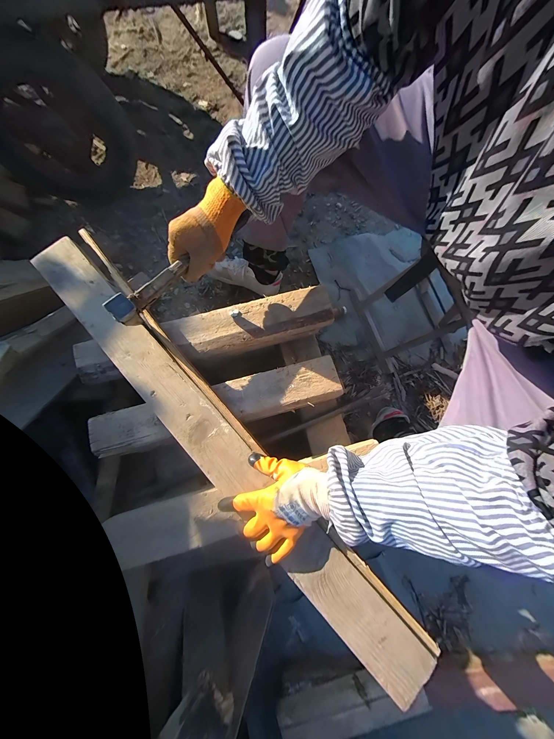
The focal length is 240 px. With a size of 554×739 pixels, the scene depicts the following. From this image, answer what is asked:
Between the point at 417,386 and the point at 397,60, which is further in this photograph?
the point at 417,386

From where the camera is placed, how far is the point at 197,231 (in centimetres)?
36.8

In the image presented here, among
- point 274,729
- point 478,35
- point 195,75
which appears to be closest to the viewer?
point 478,35

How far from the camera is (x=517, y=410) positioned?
11.39 inches

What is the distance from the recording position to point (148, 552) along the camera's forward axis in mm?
416

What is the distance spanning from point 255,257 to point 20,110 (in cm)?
73.7

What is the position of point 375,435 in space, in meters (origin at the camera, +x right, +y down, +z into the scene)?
(0.277, 0.185, 0.672)

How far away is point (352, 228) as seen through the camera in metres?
0.875

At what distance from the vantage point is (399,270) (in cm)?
81.6

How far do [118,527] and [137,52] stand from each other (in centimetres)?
178.9

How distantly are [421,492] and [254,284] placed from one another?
2.432 ft

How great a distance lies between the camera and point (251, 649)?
20.33 inches

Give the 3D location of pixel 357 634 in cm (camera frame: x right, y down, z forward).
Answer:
(12.3, 40.5, 36.4)

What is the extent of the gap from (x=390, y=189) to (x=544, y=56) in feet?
0.855

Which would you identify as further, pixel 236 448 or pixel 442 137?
pixel 236 448

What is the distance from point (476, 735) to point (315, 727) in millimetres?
411

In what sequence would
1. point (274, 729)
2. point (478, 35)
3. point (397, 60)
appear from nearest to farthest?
point (478, 35) → point (397, 60) → point (274, 729)

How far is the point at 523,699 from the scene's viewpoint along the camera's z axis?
0.551 metres

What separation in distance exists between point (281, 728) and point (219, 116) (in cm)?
189.2

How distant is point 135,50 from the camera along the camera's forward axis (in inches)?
40.49

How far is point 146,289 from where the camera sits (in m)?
0.381

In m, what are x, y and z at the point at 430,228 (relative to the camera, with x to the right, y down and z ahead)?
(0.208, -0.191, 0.323)
